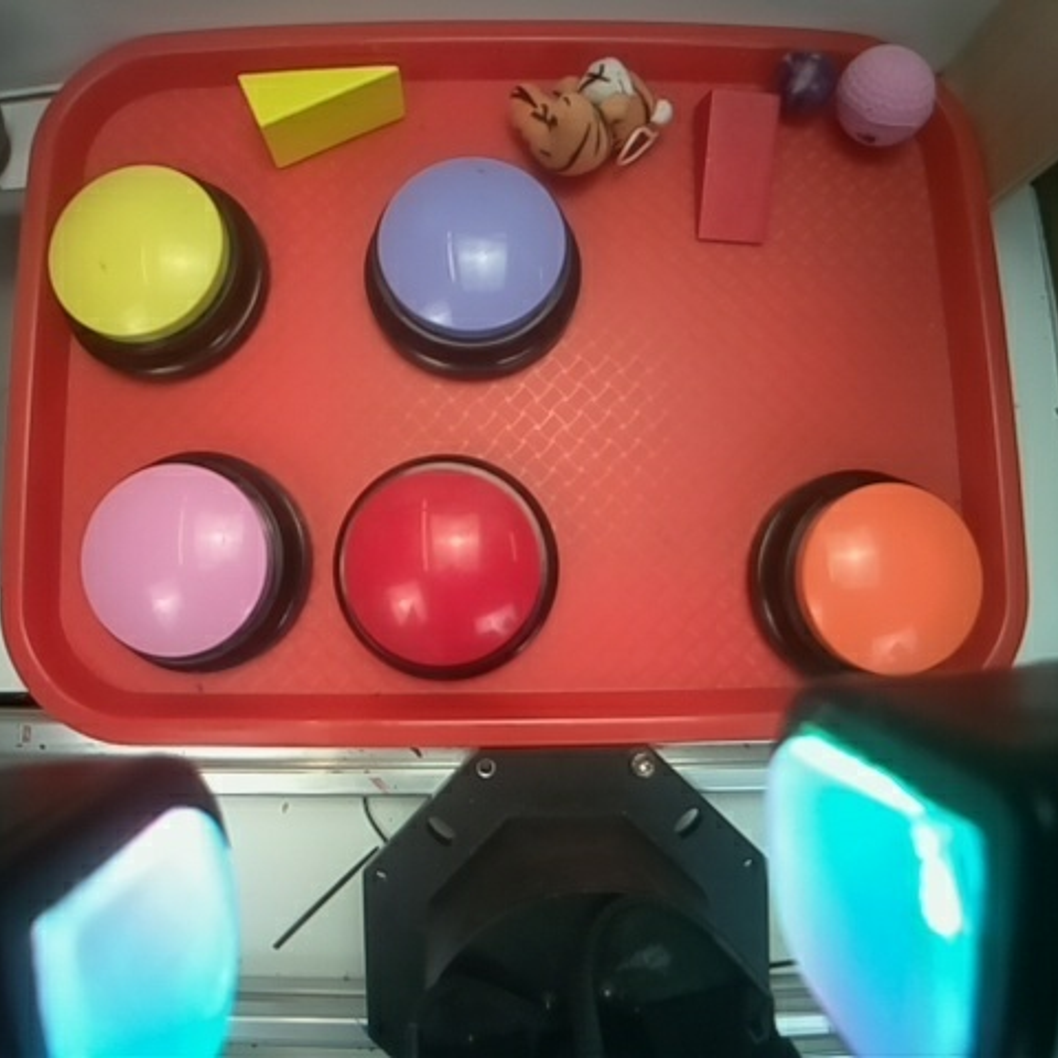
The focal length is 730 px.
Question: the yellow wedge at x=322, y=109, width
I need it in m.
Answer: Around 0.030 metres.

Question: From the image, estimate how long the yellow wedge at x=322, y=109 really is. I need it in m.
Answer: Around 0.060 metres.

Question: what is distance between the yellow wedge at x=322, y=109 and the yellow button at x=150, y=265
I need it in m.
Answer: Around 0.093 metres.

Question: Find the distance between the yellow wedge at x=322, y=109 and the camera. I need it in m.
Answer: Around 0.284 metres.

